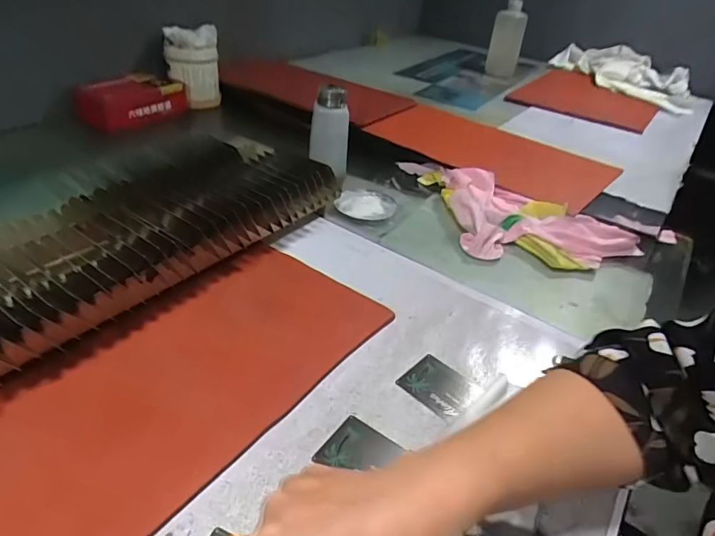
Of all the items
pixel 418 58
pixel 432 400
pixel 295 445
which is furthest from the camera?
pixel 418 58

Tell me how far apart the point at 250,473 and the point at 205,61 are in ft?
2.654

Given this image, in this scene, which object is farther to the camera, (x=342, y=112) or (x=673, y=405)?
(x=342, y=112)

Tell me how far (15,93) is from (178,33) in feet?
1.695

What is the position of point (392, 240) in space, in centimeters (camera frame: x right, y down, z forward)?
(4.3, -3.3, 58.3)

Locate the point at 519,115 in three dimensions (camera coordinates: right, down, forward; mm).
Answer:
(314, -295, 925)

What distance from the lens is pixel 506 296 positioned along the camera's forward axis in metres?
0.521

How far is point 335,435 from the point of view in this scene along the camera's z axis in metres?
0.353

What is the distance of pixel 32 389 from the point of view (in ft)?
1.155

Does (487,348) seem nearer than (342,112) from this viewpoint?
Yes

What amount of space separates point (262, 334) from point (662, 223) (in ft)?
1.825

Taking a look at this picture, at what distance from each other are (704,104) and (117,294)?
126.0 centimetres

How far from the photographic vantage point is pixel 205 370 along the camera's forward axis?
1.254 ft

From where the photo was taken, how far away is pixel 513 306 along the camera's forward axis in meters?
0.505

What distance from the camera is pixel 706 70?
1.128 meters

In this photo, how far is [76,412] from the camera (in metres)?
0.342

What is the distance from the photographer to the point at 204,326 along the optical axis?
16.52 inches

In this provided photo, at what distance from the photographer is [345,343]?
426mm

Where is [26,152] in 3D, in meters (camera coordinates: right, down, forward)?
(-0.485, -0.170, 0.702)

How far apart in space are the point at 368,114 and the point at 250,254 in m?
0.685

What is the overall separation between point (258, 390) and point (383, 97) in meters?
0.803

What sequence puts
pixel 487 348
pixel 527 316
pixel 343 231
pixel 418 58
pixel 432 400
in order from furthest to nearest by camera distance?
pixel 418 58, pixel 343 231, pixel 527 316, pixel 487 348, pixel 432 400

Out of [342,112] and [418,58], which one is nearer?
[342,112]
